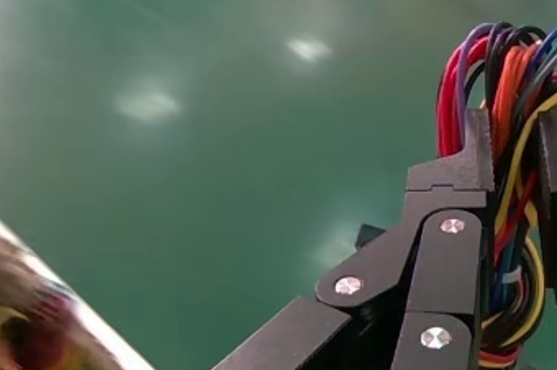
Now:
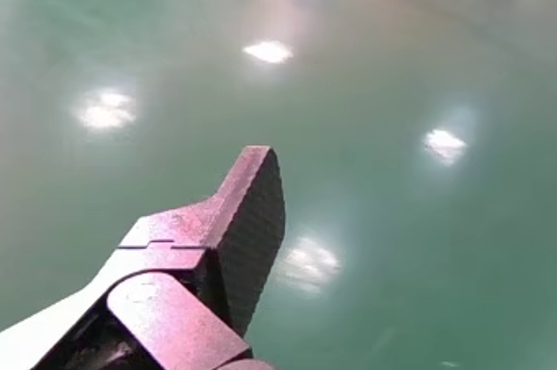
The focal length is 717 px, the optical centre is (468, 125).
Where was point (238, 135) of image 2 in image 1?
[276, 124]
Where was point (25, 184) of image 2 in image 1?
[90, 162]
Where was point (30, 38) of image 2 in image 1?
[93, 29]
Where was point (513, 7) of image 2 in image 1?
[547, 8]
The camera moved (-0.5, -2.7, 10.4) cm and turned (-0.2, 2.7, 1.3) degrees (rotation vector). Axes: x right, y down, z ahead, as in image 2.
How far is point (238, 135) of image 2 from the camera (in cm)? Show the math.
In image 1: (276, 124)
Lens distortion: small
With the camera's turn undone = (276, 124) rotated by (0.2, -2.7, -1.3) degrees = (239, 126)
Parallax in y = 126 - 135 = -9 px, too small to triangulate
Estimated depth ~ 209.6 cm
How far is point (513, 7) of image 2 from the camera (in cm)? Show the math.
In image 1: (547, 8)
Lens distortion: small
With the camera's turn undone = (547, 8) rotated by (0.2, -2.7, -1.3) degrees = (510, 5)
Parallax in x = 510 - 513 = -3 px, too small to triangulate
Estimated depth ~ 356.2 cm
